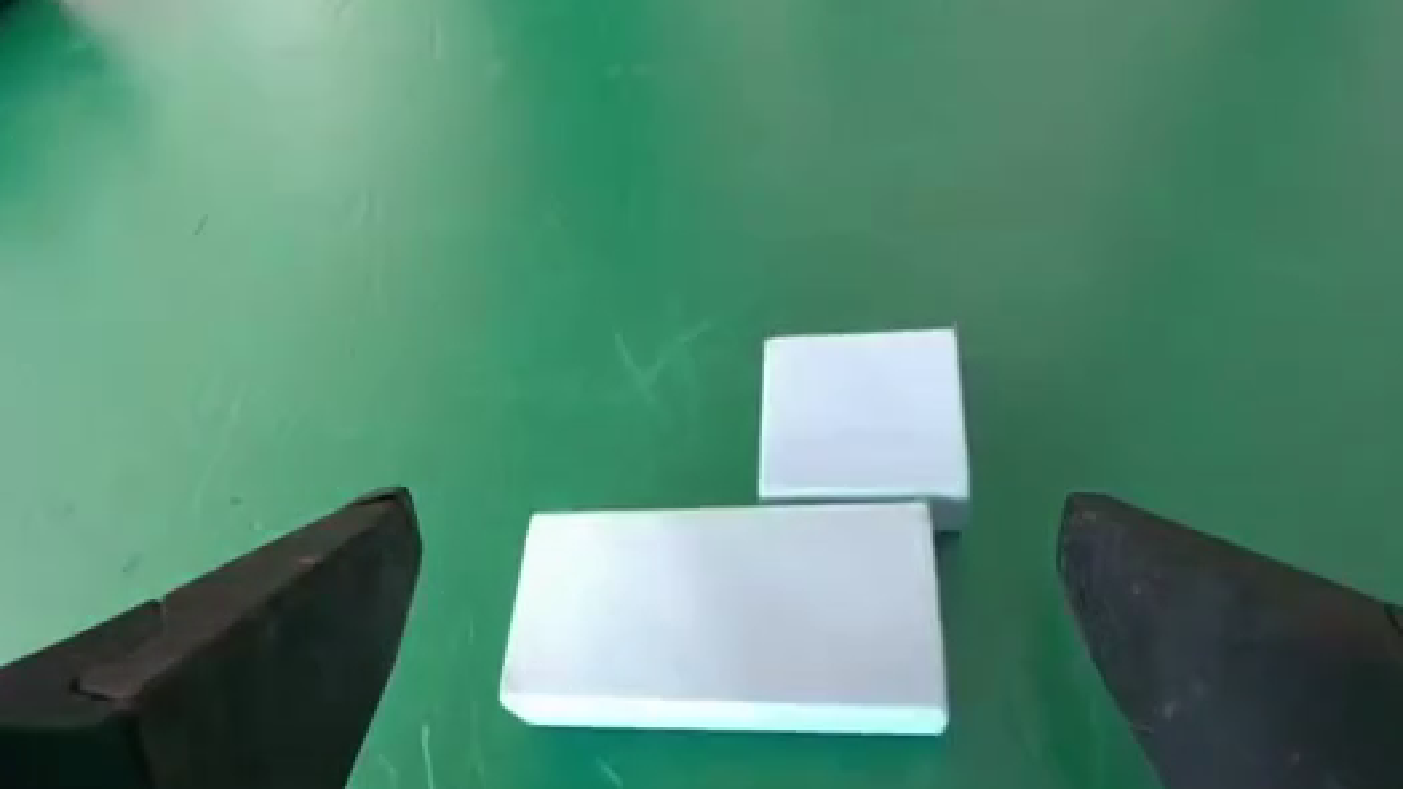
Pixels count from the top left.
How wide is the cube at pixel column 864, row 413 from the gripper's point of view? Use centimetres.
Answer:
approximately 2.9cm
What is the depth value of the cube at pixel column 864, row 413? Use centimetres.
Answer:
approximately 12.6cm
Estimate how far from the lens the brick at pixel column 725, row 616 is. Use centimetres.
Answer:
approximately 11.3cm
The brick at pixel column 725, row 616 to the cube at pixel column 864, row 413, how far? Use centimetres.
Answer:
approximately 3.6cm
